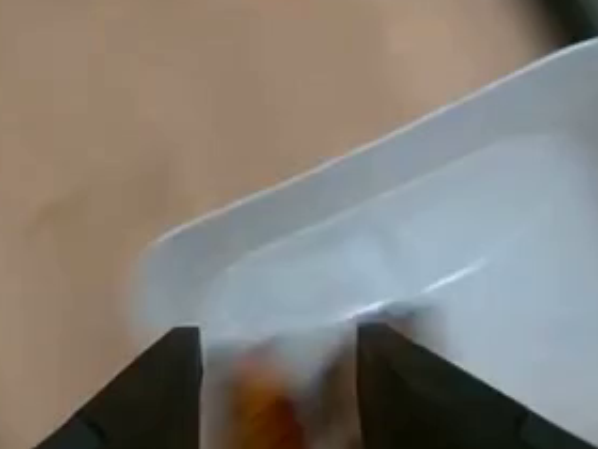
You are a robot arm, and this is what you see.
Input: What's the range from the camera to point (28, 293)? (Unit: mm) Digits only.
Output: 321
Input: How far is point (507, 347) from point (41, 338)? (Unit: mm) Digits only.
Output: 210
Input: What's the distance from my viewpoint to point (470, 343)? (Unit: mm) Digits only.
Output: 303
